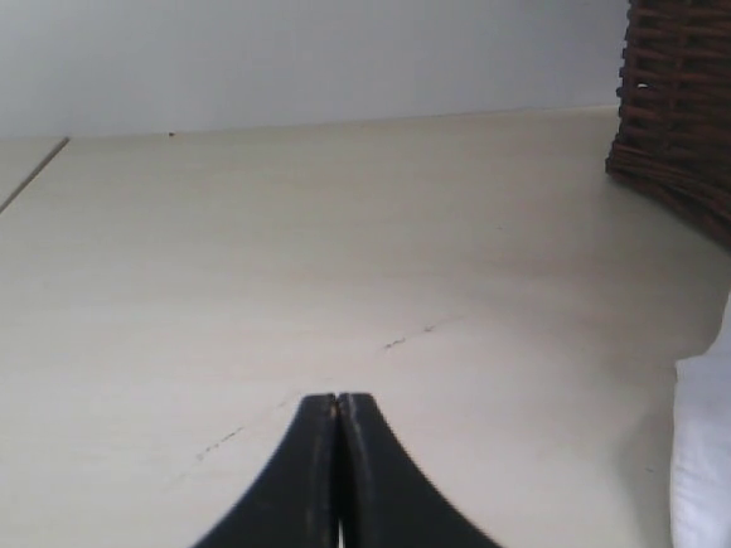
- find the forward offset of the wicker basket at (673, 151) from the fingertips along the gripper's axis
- 34.4 cm.
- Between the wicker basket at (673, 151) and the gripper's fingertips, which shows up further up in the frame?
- The wicker basket at (673, 151).
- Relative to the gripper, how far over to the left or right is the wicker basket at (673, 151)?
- Right 24.0 cm.
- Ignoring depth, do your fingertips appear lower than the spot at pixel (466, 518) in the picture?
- No.
